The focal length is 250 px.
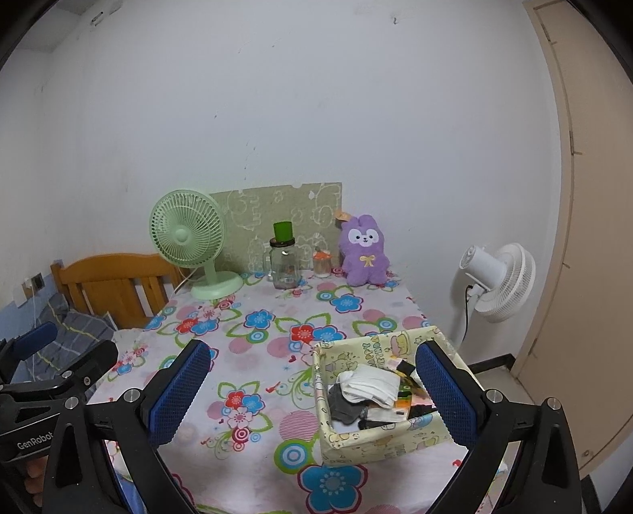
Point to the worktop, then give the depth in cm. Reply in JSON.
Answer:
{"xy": [354, 301], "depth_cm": 61.8}

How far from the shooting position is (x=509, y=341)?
101.8cm

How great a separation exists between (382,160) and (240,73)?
53.9 cm

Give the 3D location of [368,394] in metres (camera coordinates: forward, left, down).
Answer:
(0.249, -0.061, 0.157)

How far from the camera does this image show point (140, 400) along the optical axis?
0.056 metres

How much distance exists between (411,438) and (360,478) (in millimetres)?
85

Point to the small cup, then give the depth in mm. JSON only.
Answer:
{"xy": [321, 263], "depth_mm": 742}

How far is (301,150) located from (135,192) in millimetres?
626

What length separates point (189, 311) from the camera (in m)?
0.607

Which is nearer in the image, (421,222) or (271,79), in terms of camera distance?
(271,79)

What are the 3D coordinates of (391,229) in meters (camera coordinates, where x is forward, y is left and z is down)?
(0.797, -0.250, -0.095)

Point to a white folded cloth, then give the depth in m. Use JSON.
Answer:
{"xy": [370, 384], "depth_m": 0.256}

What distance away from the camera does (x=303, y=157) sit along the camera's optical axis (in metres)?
0.717

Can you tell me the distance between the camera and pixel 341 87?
0.637 metres

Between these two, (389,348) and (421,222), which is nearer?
(389,348)

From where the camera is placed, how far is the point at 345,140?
700 millimetres

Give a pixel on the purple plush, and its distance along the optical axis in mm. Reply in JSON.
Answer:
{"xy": [364, 253], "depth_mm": 692}

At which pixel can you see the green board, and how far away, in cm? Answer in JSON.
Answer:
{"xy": [282, 213], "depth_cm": 77.7}

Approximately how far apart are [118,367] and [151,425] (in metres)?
0.535

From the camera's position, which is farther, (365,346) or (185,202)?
(185,202)

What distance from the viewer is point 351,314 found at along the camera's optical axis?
562mm

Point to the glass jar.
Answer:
(283,265)

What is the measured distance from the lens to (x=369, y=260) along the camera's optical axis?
27.01 inches
